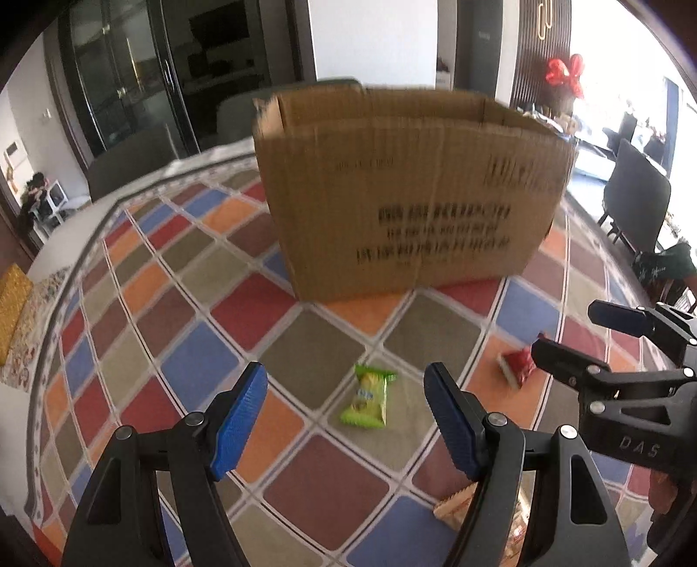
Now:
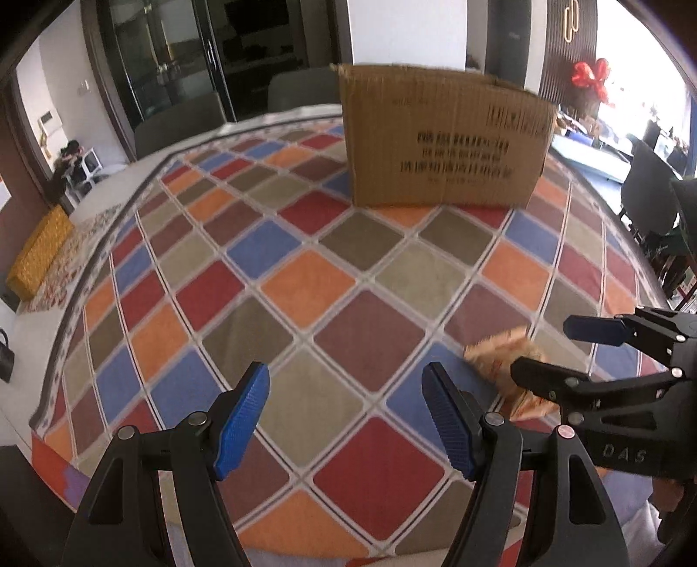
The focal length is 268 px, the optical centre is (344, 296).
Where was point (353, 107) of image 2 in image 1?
[274, 184]
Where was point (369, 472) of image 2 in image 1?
out of view
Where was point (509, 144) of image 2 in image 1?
[512, 207]
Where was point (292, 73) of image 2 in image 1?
[242, 97]
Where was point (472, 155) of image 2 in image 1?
[460, 228]
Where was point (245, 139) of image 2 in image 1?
[189, 184]
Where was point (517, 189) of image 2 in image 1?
[514, 257]
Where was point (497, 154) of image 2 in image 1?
[494, 222]
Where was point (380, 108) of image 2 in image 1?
[316, 182]
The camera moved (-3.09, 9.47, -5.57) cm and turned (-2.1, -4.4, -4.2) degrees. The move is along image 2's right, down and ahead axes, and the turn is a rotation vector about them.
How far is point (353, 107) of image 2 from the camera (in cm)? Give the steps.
Same point in image 1: (274, 184)
Lens distortion: too large to triangulate
Depth ≈ 18.9 cm
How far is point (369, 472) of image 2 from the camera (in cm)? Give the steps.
Same point in image 1: out of view, so can't triangulate
Depth ≈ 14.8 cm
